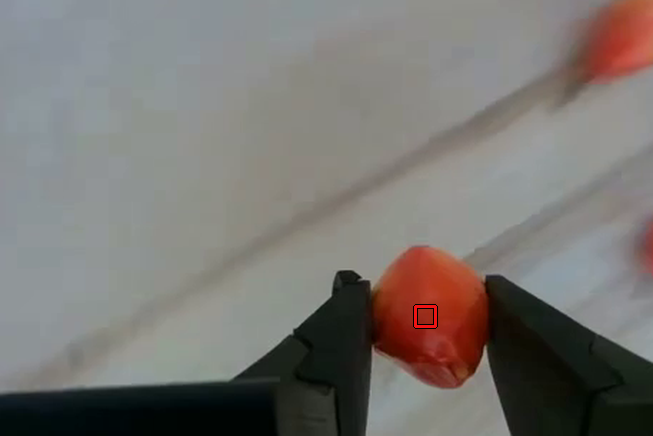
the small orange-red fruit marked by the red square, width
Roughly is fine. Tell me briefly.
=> About 26 mm, judging by the image.
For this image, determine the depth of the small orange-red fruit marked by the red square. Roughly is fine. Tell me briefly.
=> 95 mm or so.
